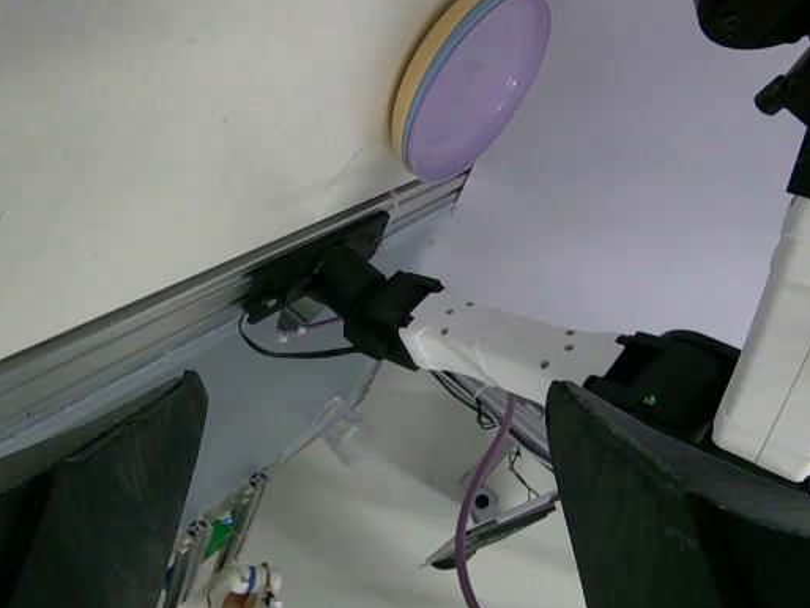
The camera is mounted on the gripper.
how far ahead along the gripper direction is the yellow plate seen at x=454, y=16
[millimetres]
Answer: 427mm
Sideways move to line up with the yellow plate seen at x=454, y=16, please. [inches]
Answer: 1.8in to the right
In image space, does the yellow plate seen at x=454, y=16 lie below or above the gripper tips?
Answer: above
